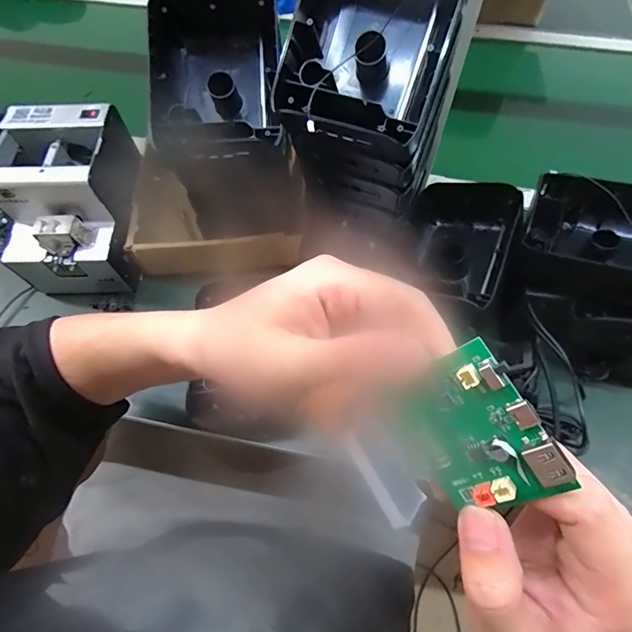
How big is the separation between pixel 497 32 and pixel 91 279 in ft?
2.868

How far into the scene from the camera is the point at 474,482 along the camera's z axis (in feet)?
0.477

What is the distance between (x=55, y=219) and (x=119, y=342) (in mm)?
312

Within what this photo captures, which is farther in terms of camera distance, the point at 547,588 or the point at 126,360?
the point at 126,360

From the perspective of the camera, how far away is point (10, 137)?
464 mm

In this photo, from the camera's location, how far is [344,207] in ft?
1.501

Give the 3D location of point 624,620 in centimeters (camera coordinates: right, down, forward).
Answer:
(10.1, 9.9, 12.9)

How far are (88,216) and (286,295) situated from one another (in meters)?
0.426

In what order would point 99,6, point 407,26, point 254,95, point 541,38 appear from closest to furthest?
point 407,26 < point 254,95 < point 541,38 < point 99,6

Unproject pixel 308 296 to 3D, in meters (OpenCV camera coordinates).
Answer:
(-0.003, -0.008, 0.159)

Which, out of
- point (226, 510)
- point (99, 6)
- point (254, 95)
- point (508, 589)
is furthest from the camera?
point (99, 6)

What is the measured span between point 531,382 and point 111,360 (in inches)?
15.46

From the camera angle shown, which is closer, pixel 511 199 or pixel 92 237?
pixel 511 199

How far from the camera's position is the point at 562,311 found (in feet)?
1.386

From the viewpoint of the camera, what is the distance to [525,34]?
801 mm

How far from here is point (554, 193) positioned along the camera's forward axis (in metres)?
0.433

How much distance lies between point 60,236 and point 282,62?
1.037 ft

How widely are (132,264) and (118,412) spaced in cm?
21.5

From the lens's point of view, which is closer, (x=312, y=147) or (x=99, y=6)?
(x=312, y=147)

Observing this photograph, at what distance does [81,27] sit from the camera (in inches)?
42.60

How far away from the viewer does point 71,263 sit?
1.536ft

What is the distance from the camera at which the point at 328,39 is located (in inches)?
13.58

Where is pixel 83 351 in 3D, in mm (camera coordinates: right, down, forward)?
(-150, 23, 255)
